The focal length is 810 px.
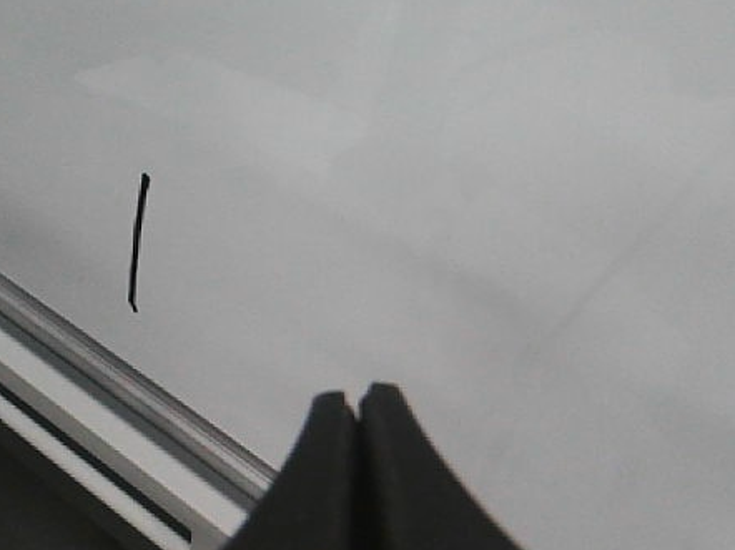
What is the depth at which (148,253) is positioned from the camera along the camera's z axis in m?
0.31

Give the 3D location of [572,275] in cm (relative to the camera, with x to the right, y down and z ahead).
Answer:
(5.3, 0.0, 21.2)

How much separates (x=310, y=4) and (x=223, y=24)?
3.3 cm

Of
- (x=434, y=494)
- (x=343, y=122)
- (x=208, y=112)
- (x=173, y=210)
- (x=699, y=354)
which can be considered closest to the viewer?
(x=434, y=494)

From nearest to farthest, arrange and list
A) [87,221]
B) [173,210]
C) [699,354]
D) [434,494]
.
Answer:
[434,494]
[699,354]
[173,210]
[87,221]

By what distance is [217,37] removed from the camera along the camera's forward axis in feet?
0.78

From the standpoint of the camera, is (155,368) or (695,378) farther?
(155,368)

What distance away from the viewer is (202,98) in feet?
0.83

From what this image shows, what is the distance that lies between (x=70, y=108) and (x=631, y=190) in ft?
0.66

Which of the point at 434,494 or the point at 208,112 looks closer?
the point at 434,494

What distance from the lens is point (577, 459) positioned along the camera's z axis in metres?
0.24

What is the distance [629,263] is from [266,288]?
126 mm

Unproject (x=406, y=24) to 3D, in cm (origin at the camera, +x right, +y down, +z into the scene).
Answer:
(1.0, -6.3, 20.1)

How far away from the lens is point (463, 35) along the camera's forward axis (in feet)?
0.64

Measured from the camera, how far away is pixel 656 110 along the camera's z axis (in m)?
0.18

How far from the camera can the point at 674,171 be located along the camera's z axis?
18.4cm

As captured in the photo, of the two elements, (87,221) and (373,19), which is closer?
(373,19)

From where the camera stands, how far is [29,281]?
1.191ft

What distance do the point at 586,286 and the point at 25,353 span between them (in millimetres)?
298

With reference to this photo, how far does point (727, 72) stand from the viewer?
168 mm

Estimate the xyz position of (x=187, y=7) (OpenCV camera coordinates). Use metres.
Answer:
(-0.054, -0.079, 0.238)

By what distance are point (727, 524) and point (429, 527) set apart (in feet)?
0.57

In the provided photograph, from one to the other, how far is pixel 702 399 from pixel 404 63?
114mm
